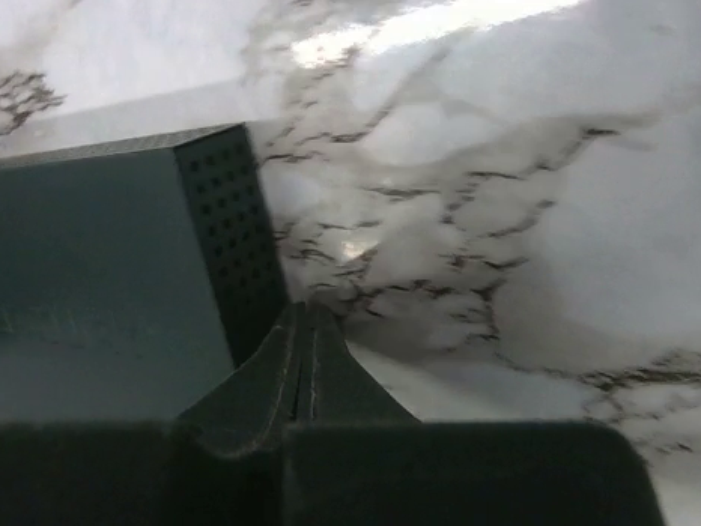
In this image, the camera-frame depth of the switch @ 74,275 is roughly 16 centimeters.
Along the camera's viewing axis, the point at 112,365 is 17 centimeters out.
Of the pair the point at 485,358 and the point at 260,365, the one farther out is the point at 485,358.
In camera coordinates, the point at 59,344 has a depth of 18 centimeters.
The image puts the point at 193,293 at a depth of 14 centimeters.
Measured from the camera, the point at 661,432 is 12 centimeters away.
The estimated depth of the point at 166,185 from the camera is 13 centimeters.
